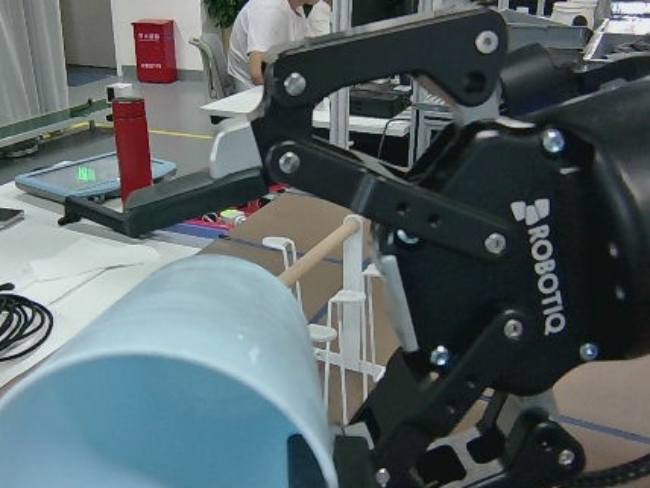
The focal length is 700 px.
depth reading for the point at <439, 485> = 8.9 inches
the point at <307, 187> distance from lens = 6.9 inches
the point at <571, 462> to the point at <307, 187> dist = 4.6 inches
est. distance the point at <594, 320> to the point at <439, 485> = 2.8 inches
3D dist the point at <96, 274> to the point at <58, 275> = 2.4 inches
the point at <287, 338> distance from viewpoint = 6.5 inches
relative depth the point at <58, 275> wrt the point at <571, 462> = 35.5 inches
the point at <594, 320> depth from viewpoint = 7.9 inches
